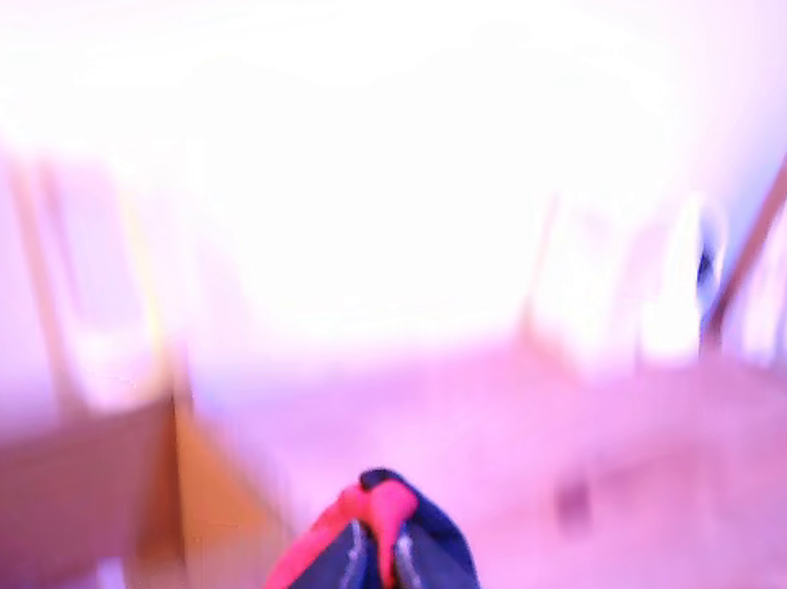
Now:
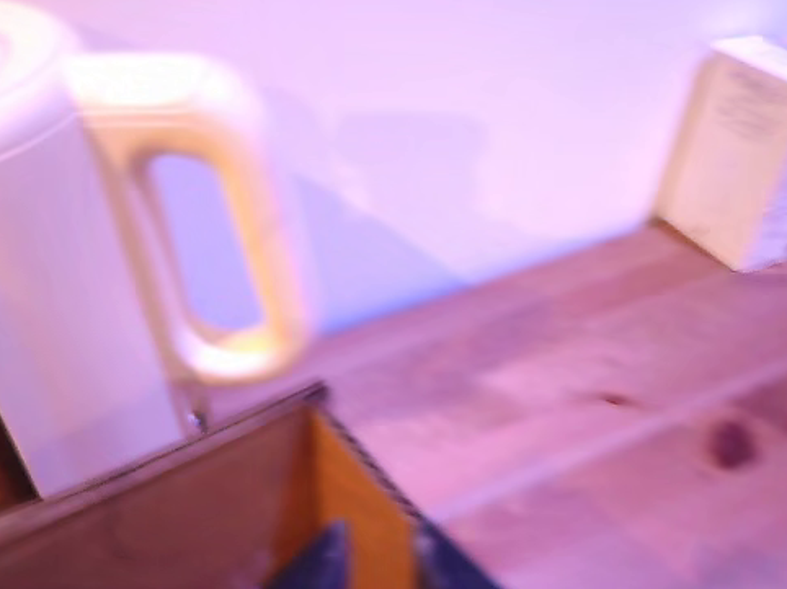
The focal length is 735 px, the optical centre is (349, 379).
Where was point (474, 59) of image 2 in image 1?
[360, 163]
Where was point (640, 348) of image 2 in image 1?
[497, 422]
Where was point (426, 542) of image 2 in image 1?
on the gripper
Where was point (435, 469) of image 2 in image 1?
[301, 506]
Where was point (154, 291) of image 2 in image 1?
[48, 290]
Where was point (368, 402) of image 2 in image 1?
[248, 448]
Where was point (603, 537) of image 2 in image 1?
hidden
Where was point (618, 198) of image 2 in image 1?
[487, 301]
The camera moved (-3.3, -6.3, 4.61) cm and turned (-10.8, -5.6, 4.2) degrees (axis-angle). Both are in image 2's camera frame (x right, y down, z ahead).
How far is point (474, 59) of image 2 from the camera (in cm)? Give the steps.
Match in image 1: (360, 163)
Lens distortion: small
Without the rotation = (360, 163) rotated by (10.8, 5.6, -4.2) degrees = (413, -3)
Disparity in y = -3 - 59 = -62 px
Pixels from centre = -3 - 379 = -382 px
Depth = (focal length * move down - pixels from centre * move ahead) / disparity = (735 * (-6.3) - (-382) * 4.61) / (-62) = (-4630.5 - (-1761.02)) / (-62) = -2869.48 / (-62) = 46.3 cm
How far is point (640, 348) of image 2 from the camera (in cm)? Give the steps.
Match in image 1: (497, 422)
Lens distortion: small
Without the rotation = (497, 422) rotated by (10.8, 5.6, -4.2) degrees = (573, 268)
Disparity in y = 268 - 348 = -80 px
Pixels from centre = 268 - 379 = -111 px
Depth = (focal length * move down - pixels from centre * move ahead) / disparity = (735 * (-6.3) - (-111) * 4.61) / (-80) = (-4630.5 - (-511.71)) / (-80) = -4118.79 / (-80) = 51.5 cm
